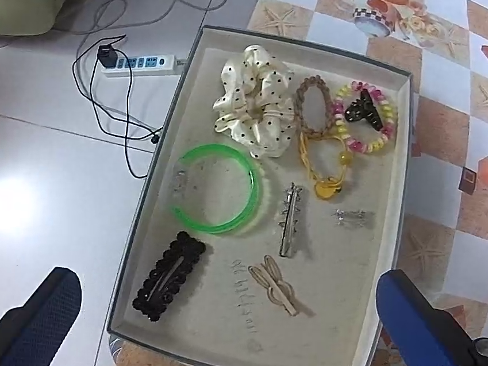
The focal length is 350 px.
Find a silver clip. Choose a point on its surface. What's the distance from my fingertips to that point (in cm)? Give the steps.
Where the fingertips would meet: at (225, 260), depth ≈ 13.1 cm
Silver clip: at (291, 197), depth ≈ 29.9 cm
Ahead = object depth - fingertip depth = 29.9 - 13.1 = 16.8 cm
Right of the fingertips ≈ 5.6 cm
Down from the fingertips ≈ -0.9 cm
Straight-line distance = √(ahead² + right² + down²) = √(16.8² + 5.6² + (-0.9)²) = 17.7 cm
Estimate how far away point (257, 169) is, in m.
0.312
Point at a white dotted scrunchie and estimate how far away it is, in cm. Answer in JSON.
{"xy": [256, 104], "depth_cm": 30.2}
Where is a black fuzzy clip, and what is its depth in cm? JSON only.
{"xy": [170, 273], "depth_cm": 28.6}
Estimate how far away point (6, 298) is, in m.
0.849
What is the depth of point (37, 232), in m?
0.897
